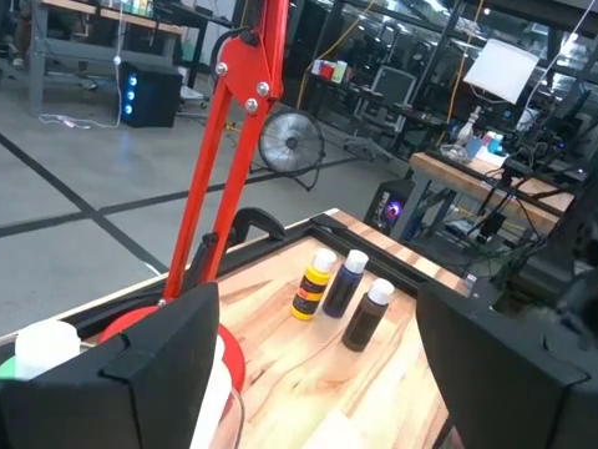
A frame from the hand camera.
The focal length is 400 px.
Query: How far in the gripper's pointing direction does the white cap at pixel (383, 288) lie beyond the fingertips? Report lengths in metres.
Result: Roughly 0.346 meters.
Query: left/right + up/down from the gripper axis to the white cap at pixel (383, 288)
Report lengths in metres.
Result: Right by 0.103 meters, down by 0.184 meters.
